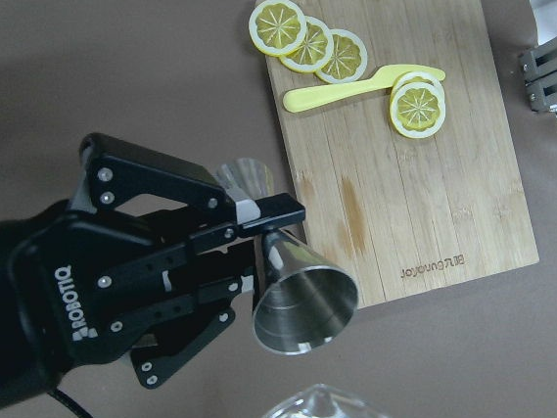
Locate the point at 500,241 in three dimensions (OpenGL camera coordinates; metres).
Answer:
(0.234, -0.034, -0.475)

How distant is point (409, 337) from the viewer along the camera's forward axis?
0.480 metres

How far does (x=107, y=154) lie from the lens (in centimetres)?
19.0

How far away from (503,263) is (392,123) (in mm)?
189

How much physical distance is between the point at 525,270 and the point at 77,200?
1.544 feet

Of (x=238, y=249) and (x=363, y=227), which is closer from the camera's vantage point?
(x=238, y=249)

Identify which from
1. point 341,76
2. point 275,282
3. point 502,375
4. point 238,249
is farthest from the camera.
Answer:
point 502,375

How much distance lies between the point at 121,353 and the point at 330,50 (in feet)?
1.147

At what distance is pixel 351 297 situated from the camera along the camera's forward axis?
236 mm

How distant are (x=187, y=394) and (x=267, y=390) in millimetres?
81

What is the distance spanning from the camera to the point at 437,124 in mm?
464

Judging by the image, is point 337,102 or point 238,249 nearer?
point 238,249

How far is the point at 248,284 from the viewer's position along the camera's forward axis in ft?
0.787

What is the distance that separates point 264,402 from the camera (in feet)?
1.520

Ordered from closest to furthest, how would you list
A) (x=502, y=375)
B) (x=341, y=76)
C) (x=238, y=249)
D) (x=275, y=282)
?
(x=275, y=282) → (x=238, y=249) → (x=341, y=76) → (x=502, y=375)

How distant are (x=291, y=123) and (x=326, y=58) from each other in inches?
2.90

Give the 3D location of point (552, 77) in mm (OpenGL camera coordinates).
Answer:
(279, 134, -458)

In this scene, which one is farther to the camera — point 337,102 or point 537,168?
point 537,168

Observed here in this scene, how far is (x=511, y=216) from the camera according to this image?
1.564 ft

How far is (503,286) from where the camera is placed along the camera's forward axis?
492mm

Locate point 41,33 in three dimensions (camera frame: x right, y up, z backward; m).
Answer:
(-0.236, 0.174, -0.452)

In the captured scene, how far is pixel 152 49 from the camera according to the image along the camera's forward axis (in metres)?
0.462

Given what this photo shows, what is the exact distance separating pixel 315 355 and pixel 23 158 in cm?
35.3
